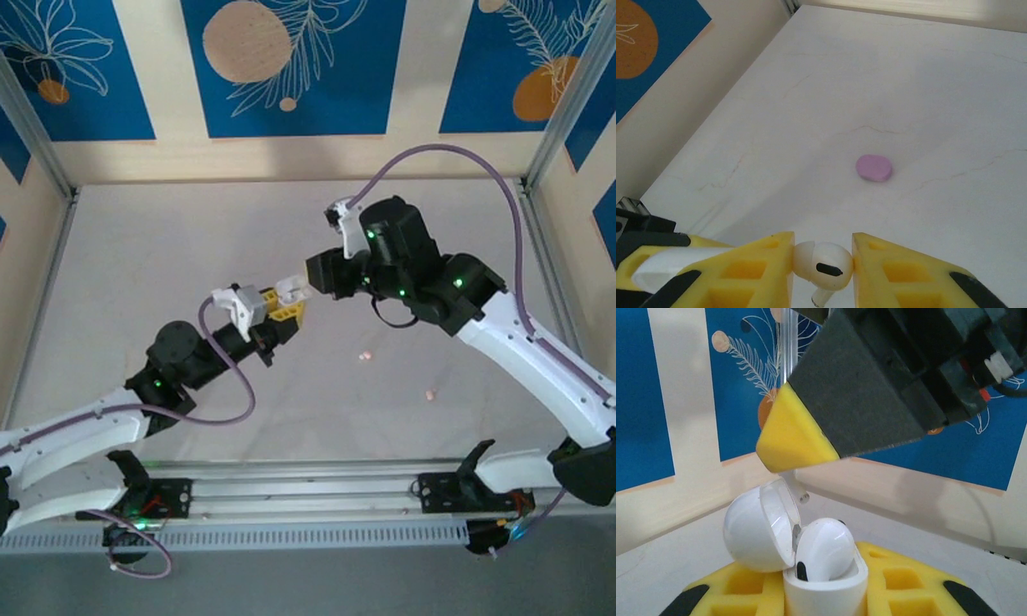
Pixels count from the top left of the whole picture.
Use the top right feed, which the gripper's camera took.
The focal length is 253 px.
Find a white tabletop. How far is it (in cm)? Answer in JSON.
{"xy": [924, 83], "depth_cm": 48.3}
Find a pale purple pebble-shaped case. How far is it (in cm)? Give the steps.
Pixel: (874, 167)
Edge pixels: (855, 166), (892, 169)
Size in pixels = √((892 - 855)² + (169 - 166)²) = 37 px
Physical size ≈ 6.1 cm
Distance from the camera = focal length × physical size / size in pixels = 253 × 6.1 / 37 = 41.7 cm
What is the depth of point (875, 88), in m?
0.52
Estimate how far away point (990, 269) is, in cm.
32.5
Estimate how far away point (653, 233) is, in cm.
12.7
